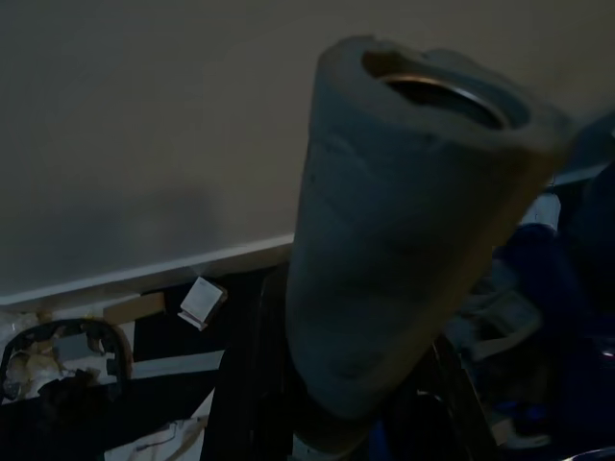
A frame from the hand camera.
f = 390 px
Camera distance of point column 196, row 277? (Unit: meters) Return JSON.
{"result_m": 0.719}

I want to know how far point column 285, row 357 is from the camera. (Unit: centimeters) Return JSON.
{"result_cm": 6.5}

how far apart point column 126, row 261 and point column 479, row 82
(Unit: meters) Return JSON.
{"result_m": 0.689}

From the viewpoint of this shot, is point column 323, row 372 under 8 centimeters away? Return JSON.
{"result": true}

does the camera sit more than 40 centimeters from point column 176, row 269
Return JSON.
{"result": true}

